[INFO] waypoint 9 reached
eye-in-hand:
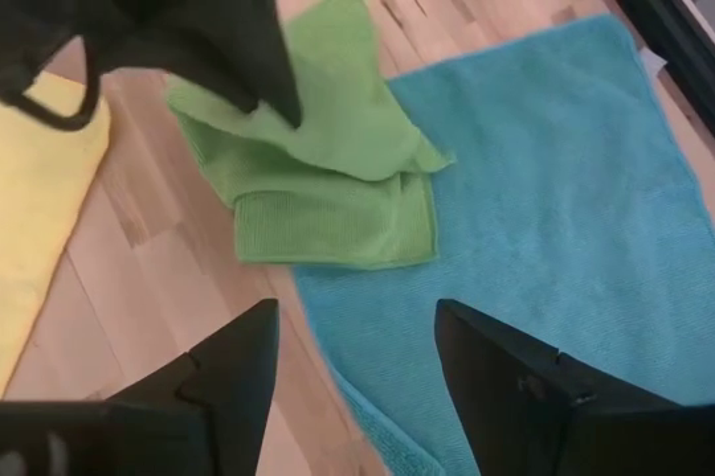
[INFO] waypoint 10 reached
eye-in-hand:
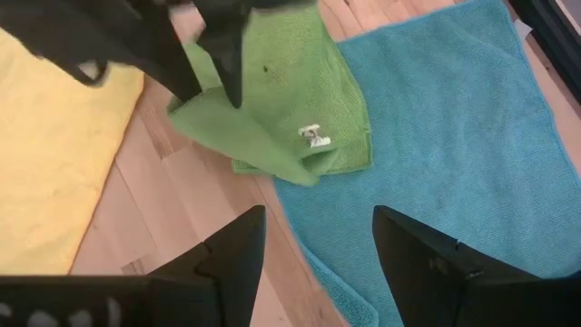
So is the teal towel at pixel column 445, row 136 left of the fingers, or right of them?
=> Right.
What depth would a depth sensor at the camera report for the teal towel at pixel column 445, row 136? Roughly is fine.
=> 296 mm.
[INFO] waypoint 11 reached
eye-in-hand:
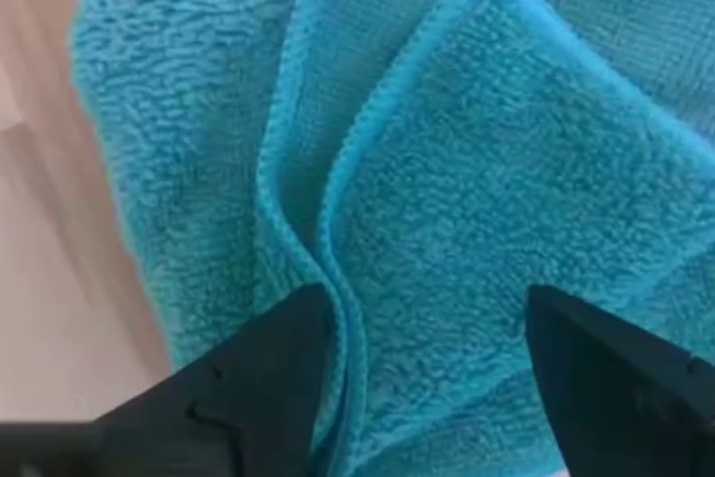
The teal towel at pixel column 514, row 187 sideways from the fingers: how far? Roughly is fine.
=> 18 mm right.
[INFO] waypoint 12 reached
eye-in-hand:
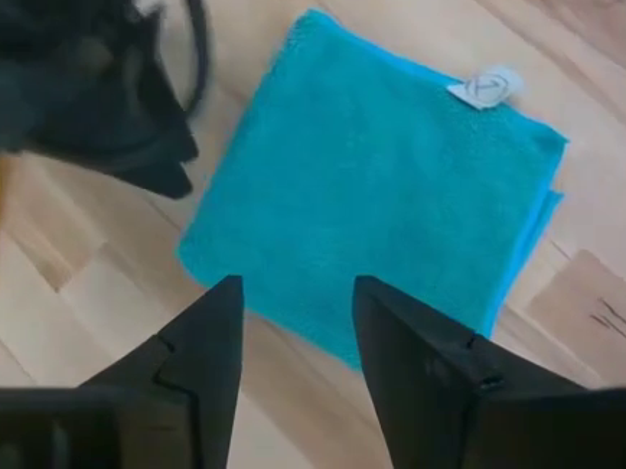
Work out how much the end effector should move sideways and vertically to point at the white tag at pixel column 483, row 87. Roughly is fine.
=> 111 mm right / 31 mm up.
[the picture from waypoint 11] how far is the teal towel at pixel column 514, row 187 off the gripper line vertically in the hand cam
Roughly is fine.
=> 18 mm up.
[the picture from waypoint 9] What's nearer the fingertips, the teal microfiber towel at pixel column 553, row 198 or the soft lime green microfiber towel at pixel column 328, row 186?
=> The soft lime green microfiber towel.
